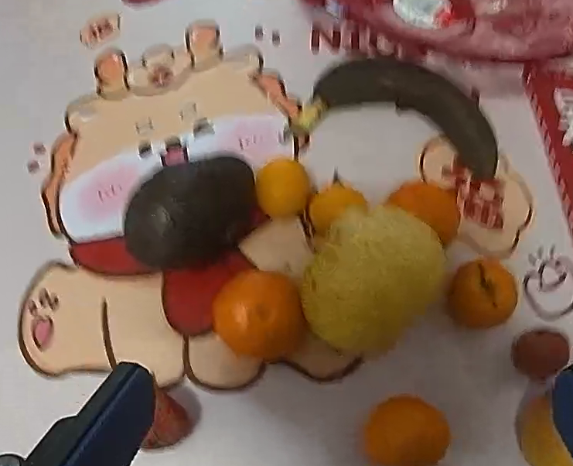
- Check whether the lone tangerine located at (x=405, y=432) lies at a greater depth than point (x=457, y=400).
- No
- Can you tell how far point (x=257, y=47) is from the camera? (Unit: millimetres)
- About 344 millimetres
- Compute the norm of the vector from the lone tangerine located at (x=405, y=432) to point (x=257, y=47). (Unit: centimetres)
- About 28.4 centimetres
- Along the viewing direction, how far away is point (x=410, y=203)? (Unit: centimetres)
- About 25.1 centimetres
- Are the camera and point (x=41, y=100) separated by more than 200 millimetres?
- Yes
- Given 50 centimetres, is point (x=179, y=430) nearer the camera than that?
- Yes
